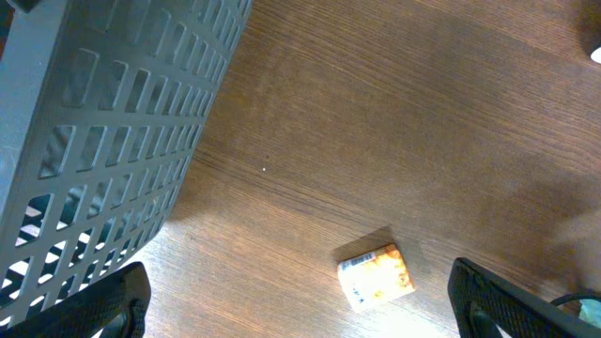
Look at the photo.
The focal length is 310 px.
[request] Operator check: the grey slatted basket @ (114, 65) left or right of TCP?
[reply] Left.
[request] How far must you still advance to be level with the grey slatted basket @ (114, 65), in mm?
[reply] 88 mm.
